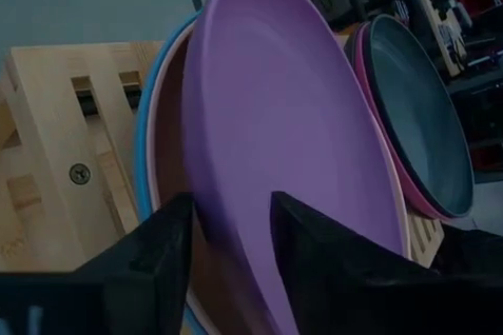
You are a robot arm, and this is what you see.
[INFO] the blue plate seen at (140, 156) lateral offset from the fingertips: Left by 3.1 cm.
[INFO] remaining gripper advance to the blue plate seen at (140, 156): 0.9 cm.
